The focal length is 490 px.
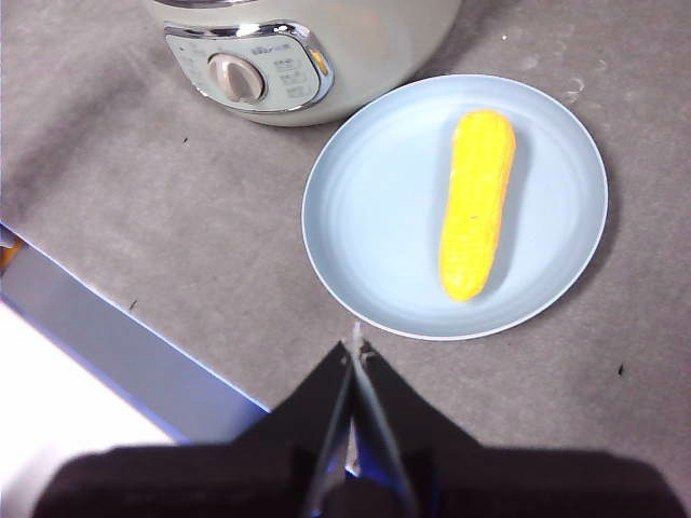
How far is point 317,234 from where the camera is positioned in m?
0.350

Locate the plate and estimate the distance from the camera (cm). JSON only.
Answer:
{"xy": [356, 206], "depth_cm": 36.3}

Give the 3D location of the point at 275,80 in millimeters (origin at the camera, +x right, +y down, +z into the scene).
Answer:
(-54, -121, 334)

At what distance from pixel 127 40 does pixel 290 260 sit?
1.147ft

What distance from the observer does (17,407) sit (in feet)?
1.300

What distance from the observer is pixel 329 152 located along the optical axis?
371 millimetres

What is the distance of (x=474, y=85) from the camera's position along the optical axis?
35.9cm

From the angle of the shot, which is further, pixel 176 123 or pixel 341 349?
pixel 176 123

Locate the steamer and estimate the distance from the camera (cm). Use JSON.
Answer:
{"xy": [356, 44], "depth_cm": 32.7}

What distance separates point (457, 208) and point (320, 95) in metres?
0.130

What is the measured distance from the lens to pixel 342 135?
1.225 feet

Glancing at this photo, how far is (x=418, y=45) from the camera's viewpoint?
0.357 m

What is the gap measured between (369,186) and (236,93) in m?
0.115

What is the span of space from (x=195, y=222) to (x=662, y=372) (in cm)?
34.3

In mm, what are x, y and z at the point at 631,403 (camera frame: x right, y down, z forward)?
(153, 80, 270)

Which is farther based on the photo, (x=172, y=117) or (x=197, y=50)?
(x=172, y=117)

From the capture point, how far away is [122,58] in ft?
1.704

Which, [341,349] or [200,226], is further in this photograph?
[200,226]

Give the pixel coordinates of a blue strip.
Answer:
[120, 336]

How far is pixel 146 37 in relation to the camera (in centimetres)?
52.4

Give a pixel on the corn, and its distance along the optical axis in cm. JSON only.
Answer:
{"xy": [475, 204], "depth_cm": 30.1}
